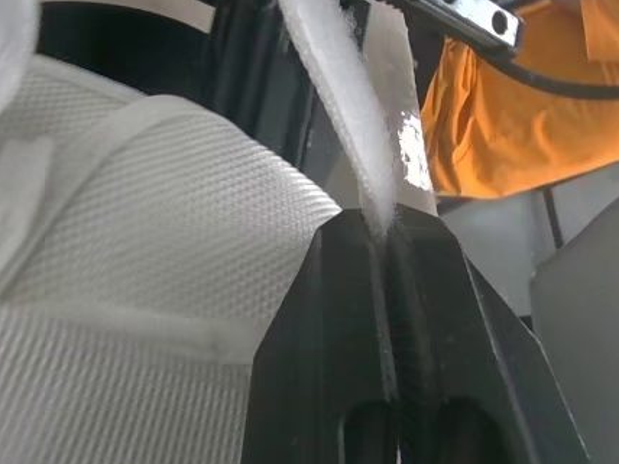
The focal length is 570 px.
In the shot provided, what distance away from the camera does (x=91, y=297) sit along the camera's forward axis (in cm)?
8.3

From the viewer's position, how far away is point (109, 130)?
0.301ft

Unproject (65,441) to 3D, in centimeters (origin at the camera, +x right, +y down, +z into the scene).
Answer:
(-3.1, 2.7, 7.6)

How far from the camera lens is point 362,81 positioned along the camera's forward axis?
88 millimetres

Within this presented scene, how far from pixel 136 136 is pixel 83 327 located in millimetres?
32

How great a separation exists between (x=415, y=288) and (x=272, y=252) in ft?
0.111

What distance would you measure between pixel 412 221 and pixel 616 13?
2.725ft

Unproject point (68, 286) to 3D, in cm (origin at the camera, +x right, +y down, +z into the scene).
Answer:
(-3.4, 0.8, 8.1)

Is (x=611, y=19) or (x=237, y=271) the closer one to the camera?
(x=237, y=271)

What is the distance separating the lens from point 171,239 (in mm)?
91

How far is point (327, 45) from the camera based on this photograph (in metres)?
0.086

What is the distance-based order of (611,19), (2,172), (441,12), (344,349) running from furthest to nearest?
1. (611,19)
2. (441,12)
3. (2,172)
4. (344,349)

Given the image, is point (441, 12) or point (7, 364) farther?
point (441, 12)

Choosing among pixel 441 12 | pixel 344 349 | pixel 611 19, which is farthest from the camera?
pixel 611 19

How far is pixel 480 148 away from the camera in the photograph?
88.6 centimetres

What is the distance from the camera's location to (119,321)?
0.083 m

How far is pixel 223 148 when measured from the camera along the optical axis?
98 millimetres

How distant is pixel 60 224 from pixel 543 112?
0.867 m

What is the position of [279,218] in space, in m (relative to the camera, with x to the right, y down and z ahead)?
(-0.005, -0.002, 0.096)

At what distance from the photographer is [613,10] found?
74.4 cm

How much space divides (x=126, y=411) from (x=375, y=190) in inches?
1.83

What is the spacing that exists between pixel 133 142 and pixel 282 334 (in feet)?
0.148

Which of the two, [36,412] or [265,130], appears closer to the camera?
[36,412]
